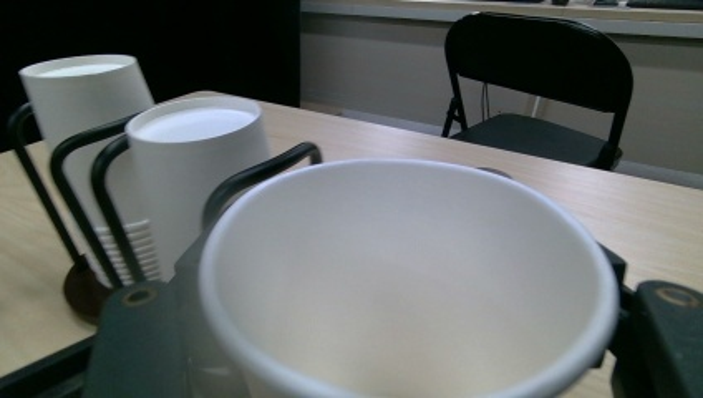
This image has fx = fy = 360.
Question: Next: the single white cup at pixel (405, 274) or the spot at pixel (397, 106), which is closer to the camera?
Answer: the single white cup at pixel (405, 274)

Question: Estimate how far from the lens the spot at pixel (370, 309) is. Report lengths in inches.
Answer: 4.2 inches

Question: Guess how far the spot at pixel (314, 27) is from the lens. Report lengths in inches.
Answer: 65.7 inches

Question: Would the spot at pixel (392, 95) be more than 90 inches from the camera in this shot? Yes or no?
Answer: no

Question: In this picture, how far from the camera is the spot at pixel (431, 178) (inches)?
Answer: 4.2 inches

Question: Say the depth of the spot at pixel (667, 130). Report lengths in inches.
Answer: 49.1 inches

Question: what depth is the spot at pixel (108, 276) at
Report lengths in inches.
Answer: 8.3 inches

